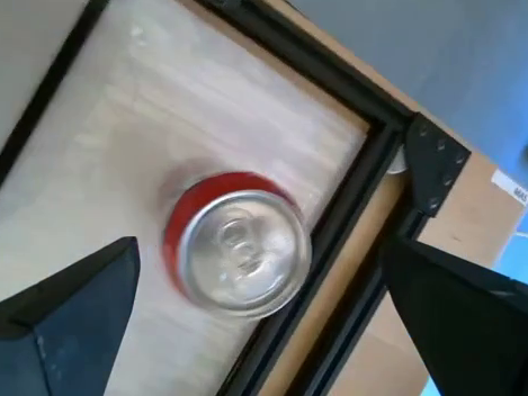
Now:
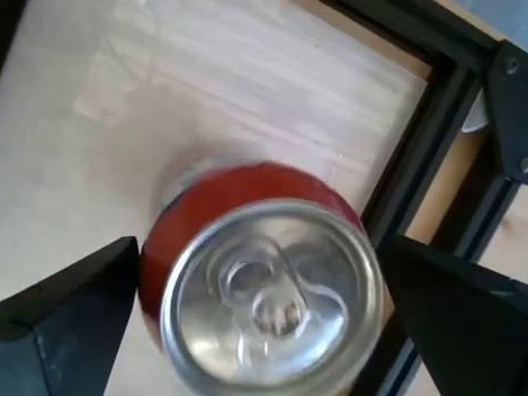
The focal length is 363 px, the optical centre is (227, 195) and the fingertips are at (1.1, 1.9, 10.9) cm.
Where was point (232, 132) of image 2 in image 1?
[218, 160]
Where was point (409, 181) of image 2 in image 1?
[348, 206]
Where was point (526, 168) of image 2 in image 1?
[432, 204]
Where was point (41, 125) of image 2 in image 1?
[73, 135]
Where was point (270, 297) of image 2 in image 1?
[245, 247]
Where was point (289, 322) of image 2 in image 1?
[254, 262]
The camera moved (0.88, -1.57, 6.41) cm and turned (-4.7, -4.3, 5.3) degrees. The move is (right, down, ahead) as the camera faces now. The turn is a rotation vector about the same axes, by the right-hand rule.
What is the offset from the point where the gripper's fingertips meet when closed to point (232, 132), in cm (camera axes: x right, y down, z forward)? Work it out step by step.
Match in image 1: (218, 160)
Lens distortion: small, but the shift is too small to rely on once the turn is undone
Estimated depth ≈ 19.9 cm
Right of the camera = (x - centre x) · depth / focal length = (232 - 227) · 19.9 / 363 = 0.3 cm
Down from the camera = (y - centre y) · depth / focal length = (132 - 195) · 19.9 / 363 = -3.5 cm
Offset = (right, down, depth) - fingertips = (0.3, -3.5, 19.9) - (1.1, 1.9, 10.9) = (-0.8, -5.4, 9.0) cm
Would closing now pinch that exact spot? no
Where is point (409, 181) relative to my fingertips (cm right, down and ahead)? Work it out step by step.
Match in image 1: (348, 206)
Lens distortion: small
With the camera's turn undone = (348, 206) rotated by (4.7, 4.3, -5.3) degrees = (379, 163)
Shift in x = 379 - 409 = -30 px
Pixels from centre = 379 - 227 = 152 px
Depth = (focal length · move right - pixels from centre · move ahead) / shift = (363 · 0.88 - 152 · 6.41) / (-30) = (319.44 - 974.32) / (-30) = -654.88 / (-30) = 21.8 cm
Right of the camera = (x - centre x) · depth / focal length = (409 - 227) · 21.8 / 363 = 10.9 cm
Down from the camera = (y - centre y) · depth / focal length = (181 - 195) · 21.8 / 363 = -0.8 cm
Offset = (right, down, depth) - fingertips = (10.9, -0.8, 21.8) - (1.1, 1.9, 10.9) = (9.8, -2.7, 10.9) cm
Would closing now pinch that exact spot? no
